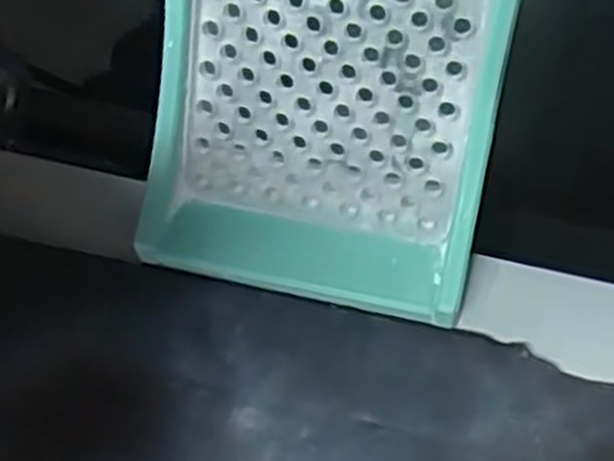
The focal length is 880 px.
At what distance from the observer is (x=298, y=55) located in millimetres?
193

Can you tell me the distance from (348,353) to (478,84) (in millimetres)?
65

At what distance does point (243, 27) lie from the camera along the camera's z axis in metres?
0.193

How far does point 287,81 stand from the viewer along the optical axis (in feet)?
0.642

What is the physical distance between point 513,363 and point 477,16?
74 mm

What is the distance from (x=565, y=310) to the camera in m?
0.215

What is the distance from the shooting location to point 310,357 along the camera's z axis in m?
0.196

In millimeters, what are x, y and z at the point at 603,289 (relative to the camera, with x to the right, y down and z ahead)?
(70, 14, 209)

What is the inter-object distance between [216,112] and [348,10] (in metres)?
0.038

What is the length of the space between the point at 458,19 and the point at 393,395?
81 mm

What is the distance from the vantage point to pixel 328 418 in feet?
0.624

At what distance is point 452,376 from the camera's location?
192 millimetres

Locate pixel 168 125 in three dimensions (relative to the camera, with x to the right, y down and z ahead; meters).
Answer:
(-0.031, -0.024, 0.200)

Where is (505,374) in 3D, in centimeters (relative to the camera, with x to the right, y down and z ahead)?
(4.3, 3.1, 19.1)

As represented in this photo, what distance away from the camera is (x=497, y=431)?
0.186m

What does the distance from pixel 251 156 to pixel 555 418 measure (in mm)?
88

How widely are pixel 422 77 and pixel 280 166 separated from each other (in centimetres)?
3.9

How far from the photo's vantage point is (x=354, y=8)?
0.612 ft
